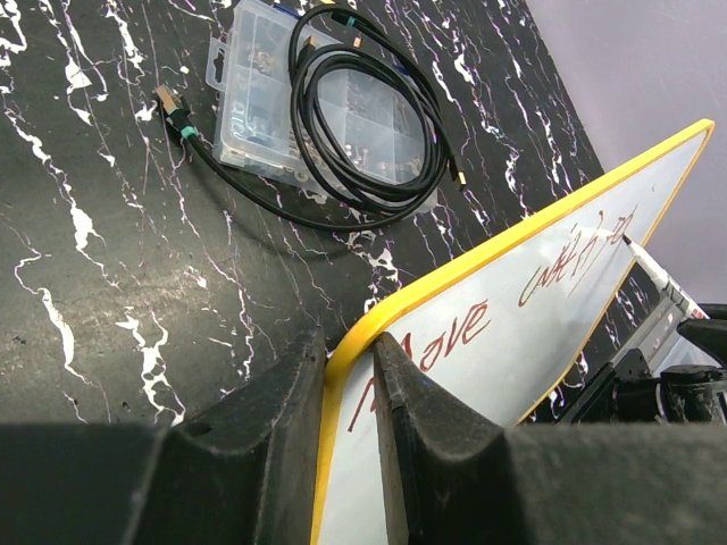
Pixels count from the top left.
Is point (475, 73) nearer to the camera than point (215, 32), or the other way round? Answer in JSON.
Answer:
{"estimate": "point (215, 32)"}
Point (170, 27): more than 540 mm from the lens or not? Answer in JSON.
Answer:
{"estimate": false}
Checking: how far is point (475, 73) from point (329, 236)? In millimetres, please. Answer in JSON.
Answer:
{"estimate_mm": 344}
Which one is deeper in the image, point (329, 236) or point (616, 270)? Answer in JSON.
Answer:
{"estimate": "point (329, 236)"}
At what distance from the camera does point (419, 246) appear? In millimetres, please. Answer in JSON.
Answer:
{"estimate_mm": 485}
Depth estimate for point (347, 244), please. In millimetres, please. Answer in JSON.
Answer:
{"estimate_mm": 432}
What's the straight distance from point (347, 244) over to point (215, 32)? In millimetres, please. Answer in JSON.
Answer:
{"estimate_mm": 210}
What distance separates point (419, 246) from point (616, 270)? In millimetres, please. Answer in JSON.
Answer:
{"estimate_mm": 182}
